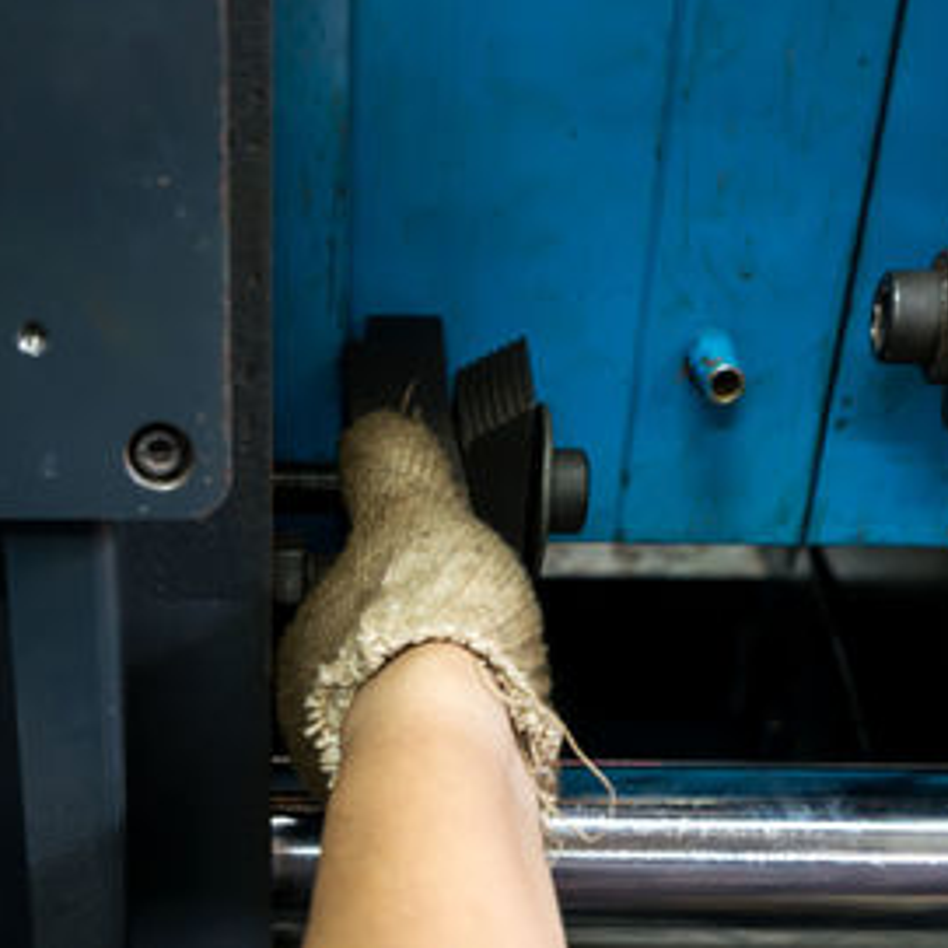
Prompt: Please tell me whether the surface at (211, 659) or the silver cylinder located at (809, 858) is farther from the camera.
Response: the silver cylinder located at (809, 858)

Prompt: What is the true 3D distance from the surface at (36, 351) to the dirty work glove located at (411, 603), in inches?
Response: 6.9 in

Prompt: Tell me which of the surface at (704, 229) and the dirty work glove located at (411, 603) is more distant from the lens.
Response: the surface at (704, 229)

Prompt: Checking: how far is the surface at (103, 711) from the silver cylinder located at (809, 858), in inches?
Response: 13.8 in

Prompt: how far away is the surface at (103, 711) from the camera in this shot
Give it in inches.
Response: 18.4 in

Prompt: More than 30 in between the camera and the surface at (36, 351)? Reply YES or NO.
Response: NO

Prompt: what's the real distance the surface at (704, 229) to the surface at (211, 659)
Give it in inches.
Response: 13.2 in

